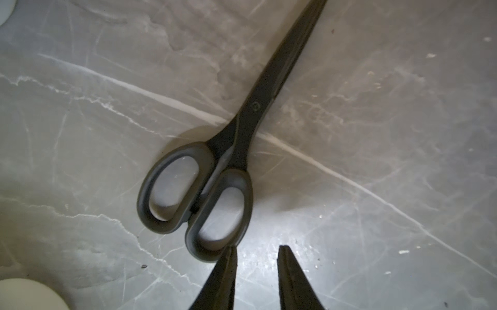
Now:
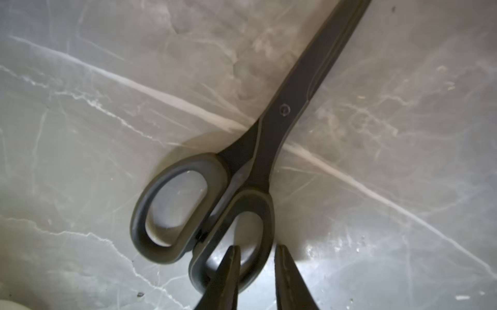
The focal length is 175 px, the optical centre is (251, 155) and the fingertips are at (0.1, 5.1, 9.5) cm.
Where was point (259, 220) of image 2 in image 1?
[240, 194]
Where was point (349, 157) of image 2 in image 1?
[308, 142]
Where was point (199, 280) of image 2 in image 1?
[193, 245]
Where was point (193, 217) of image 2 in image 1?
[187, 195]
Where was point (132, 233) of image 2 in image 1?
[139, 209]
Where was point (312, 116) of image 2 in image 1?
[278, 111]
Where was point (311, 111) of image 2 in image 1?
[278, 107]
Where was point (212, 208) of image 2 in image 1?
[203, 186]
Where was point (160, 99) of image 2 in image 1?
[160, 101]
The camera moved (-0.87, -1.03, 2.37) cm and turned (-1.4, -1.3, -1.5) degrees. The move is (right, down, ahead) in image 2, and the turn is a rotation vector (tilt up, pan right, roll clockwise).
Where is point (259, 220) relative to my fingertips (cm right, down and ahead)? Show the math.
Match in image 1: (240, 194)
Lens distortion: small
With the camera's turn undone = (240, 194) rotated by (1.4, 1.3, 1.5) degrees = (243, 189)
Parallax in y = 189 − 220 = -31 px
Pixels from centre = 189 − 155 = 34 px
Depth = (focal length × move down − pixels from centre × move ahead) ÷ parallax = (175 × (-1.03) − 34 × 2.37) ÷ (-31) = (-180.25 − 80.58) ÷ (-31) = -260.83 ÷ (-31) = 8.4 cm
Right of the camera ≈ 0.3 cm
Down from the camera ≈ 2.9 cm
Offset = (right, down, depth) − fingertips = (0.3, 2.9, 8.4) − (0.1, 5.1, 9.5) = (0.2, -2.2, -1.1) cm
Would the fingertips close on that exact spot? no
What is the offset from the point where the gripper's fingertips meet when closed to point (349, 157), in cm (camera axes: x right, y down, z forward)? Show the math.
Match in image 1: (308, 142)
Lens distortion: small
With the camera's turn undone = (308, 142) rotated by (1.4, 1.3, 1.5) degrees = (313, 139)
Parallax in x = 313 − 349 = -36 px
Pixels from centre = 313 − 251 = 62 px
Depth = (focal length × move right − pixels from centre × move ahead) ÷ parallax = (175 × (-0.87) − 62 × 2.37) ÷ (-36) = (-152.25 − 146.94) ÷ (-36) = -299.19 ÷ (-36) = 8.3 cm
Right of the camera = (x − centre x) × depth ÷ focal length = (349 − 251) × 8.3 ÷ 175 = 4.6 cm
Down from the camera = (y − centre y) × depth ÷ focal length = (157 − 155) × 8.3 ÷ 175 = 0.1 cm
Offset = (right, down, depth) − fingertips = (4.6, 0.1, 8.3) − (0.1, 5.1, 9.5) = (4.5, -5.0, -1.2) cm
Would the fingertips close on that exact spot? no
